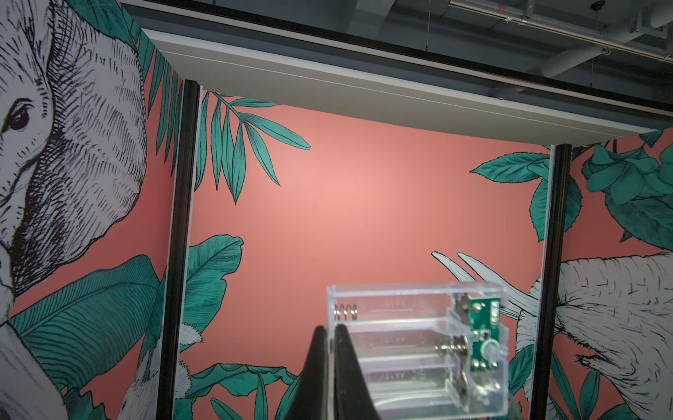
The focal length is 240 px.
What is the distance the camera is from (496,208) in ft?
2.723

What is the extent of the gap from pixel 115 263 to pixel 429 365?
0.538 meters

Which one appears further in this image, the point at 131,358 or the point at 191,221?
the point at 191,221

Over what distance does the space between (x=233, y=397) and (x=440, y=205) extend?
847mm

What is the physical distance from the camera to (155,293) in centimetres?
57.7

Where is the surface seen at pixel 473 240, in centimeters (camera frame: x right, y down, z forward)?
(49.7, 12.0, 82.0)

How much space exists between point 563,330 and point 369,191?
2.570 feet

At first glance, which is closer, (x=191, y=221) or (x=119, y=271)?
(x=119, y=271)

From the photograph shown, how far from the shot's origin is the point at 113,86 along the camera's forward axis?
37.3cm

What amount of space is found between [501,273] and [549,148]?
1.497 ft

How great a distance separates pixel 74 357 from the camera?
1.161ft

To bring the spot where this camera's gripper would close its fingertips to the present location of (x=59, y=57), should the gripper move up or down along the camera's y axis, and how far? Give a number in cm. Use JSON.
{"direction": "up", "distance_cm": 21.8}

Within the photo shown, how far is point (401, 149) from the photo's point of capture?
0.780 meters

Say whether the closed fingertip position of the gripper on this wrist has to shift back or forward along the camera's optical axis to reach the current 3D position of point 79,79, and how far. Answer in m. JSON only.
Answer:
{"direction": "forward", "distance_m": 0.220}

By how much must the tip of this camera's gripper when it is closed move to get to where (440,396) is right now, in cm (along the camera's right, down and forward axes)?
(4.8, 2.8, 0.7)

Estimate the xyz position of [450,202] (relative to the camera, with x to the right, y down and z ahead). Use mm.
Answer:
(412, -4, 808)

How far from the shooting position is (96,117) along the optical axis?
34.9 centimetres

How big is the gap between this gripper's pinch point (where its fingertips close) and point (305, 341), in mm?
723

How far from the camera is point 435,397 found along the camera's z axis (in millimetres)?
102

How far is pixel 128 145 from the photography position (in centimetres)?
42.4

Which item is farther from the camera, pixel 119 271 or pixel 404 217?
pixel 404 217

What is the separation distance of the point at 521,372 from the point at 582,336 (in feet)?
0.744

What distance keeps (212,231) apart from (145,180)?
22.4cm

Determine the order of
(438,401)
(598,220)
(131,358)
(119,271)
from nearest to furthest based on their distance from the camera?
(438,401)
(119,271)
(131,358)
(598,220)

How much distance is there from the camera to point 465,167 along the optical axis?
0.818 metres

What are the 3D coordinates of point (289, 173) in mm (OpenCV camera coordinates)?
(-125, -86, 715)

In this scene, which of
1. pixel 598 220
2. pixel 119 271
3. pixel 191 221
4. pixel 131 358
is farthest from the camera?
pixel 598 220
